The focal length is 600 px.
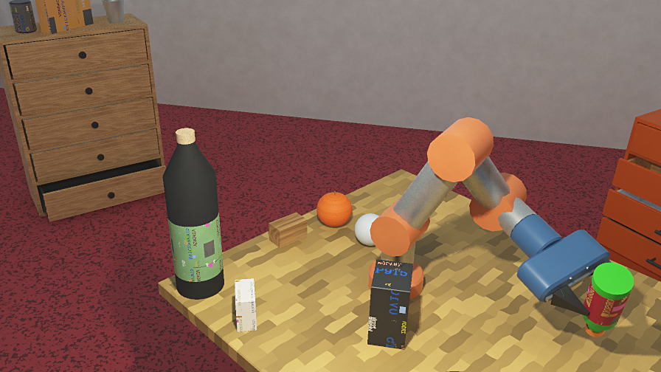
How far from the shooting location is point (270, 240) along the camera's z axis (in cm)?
126.2

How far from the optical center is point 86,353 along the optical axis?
5.894ft

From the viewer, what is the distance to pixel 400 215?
1.031 m

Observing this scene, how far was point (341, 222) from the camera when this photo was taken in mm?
1292

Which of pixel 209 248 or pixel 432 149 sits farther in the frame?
pixel 209 248

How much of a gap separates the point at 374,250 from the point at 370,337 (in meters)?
0.278

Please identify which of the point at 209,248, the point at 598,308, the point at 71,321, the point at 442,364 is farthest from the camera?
the point at 71,321

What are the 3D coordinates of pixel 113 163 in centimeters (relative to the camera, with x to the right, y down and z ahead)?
(-91.7, -9.5, 253.7)

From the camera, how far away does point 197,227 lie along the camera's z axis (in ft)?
3.349

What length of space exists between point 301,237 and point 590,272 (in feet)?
1.868

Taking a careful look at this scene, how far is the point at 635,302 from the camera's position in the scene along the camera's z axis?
43.69 inches

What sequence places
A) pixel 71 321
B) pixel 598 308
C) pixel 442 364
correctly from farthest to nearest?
pixel 71 321 → pixel 442 364 → pixel 598 308

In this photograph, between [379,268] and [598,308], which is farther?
[379,268]

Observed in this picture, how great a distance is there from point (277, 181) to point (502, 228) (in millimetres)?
1817

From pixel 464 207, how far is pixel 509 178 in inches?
12.98

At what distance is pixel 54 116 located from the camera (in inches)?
91.65

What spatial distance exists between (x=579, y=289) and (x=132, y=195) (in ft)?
6.374

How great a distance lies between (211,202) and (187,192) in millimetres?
50

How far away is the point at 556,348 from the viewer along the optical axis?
998 mm

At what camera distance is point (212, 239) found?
1049mm

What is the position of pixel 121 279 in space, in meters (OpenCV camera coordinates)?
(-0.737, 0.329, 2.117)

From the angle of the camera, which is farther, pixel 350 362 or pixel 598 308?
pixel 350 362

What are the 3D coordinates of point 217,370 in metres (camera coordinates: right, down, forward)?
(-0.327, 0.537, 1.748)
